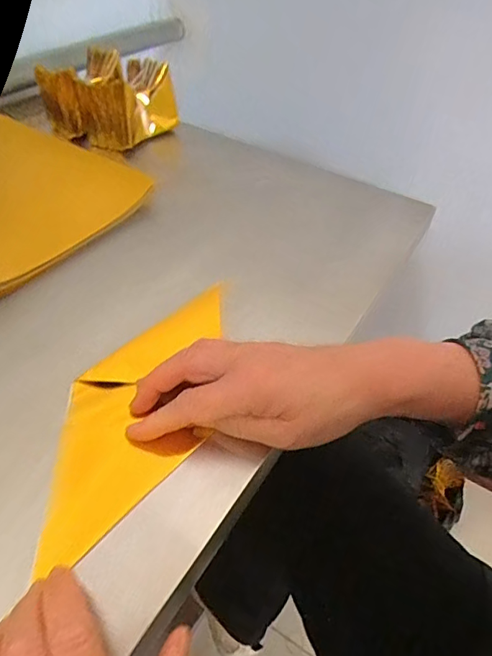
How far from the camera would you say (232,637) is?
0.69m

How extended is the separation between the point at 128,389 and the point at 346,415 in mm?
152

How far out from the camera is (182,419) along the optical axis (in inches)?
11.67

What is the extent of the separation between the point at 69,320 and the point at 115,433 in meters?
0.13

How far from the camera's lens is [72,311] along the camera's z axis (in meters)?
0.40

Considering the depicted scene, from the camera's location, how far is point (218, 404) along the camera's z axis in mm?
289

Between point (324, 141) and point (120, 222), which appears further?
point (324, 141)

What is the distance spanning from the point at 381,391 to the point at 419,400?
0.03 meters

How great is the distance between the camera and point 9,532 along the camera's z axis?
0.27 meters

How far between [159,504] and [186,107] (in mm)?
913

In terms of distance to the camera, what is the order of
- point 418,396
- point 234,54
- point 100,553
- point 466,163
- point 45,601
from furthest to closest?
point 234,54 → point 466,163 → point 418,396 → point 100,553 → point 45,601

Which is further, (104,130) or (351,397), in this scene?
(104,130)

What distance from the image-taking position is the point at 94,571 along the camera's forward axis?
251mm

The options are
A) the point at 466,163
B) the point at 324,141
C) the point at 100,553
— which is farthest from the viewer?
the point at 324,141

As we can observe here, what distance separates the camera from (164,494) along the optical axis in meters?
0.29

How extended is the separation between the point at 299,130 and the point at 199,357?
70.0 cm

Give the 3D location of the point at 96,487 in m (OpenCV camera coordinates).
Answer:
(-0.091, 0.097, 0.288)

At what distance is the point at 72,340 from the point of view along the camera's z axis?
1.250 ft

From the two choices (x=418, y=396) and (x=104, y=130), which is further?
(x=104, y=130)

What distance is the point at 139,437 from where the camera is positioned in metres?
0.31

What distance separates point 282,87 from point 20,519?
721 mm

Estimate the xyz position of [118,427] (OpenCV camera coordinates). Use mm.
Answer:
(-85, 67, 316)

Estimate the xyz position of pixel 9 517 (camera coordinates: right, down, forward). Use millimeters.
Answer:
(-139, 111, 277)
